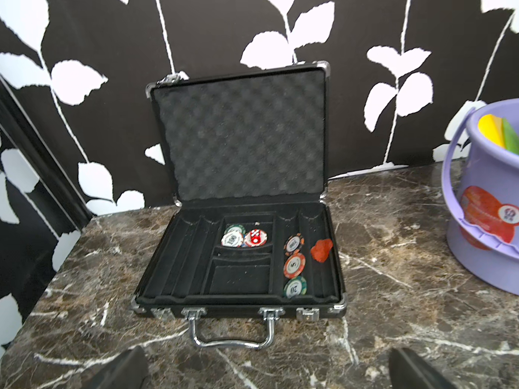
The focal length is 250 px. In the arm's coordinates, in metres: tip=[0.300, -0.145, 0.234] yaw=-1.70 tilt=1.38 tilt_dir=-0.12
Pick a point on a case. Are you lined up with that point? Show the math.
Case: pixel (243, 127)
Where the gripper would land, going straight down: below the image
Gap right in the image ≈ -0.041 m
Gap up in the image ≈ 0.389 m
Image right, in the arm's axes = (cos(yaw), sin(yaw)) = (cos(-1.70), sin(-1.70)) = (-0.129, -0.992)
Image up, in the arm's axes = (-sin(yaw), cos(yaw)) = (0.992, -0.129)
Move = gap right * image right + gap up * image up = -0.041 * (-0.129, -0.992) + 0.389 * (0.992, -0.129) = (0.391, -0.010) m
Target = tip + move = (0.300, -0.145) + (0.391, -0.010) = (0.691, -0.155) m
Distance to move = sqrt(0.391^2 + (-0.010)^2) = 0.391 m
Lined up (within 0.02 m)? 0.391 >= 0.02, so no
